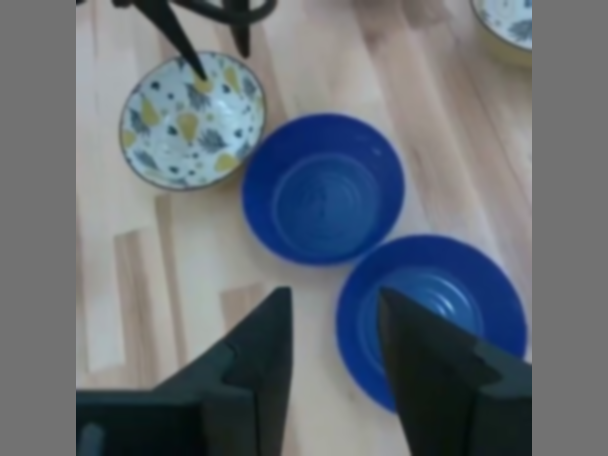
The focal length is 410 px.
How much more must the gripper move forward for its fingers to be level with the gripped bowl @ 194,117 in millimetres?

The gripped bowl @ 194,117: 283 mm.

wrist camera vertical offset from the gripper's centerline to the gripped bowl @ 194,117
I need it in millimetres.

Nudge it 21 mm up.

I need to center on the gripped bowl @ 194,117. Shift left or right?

The gripped bowl @ 194,117? left.

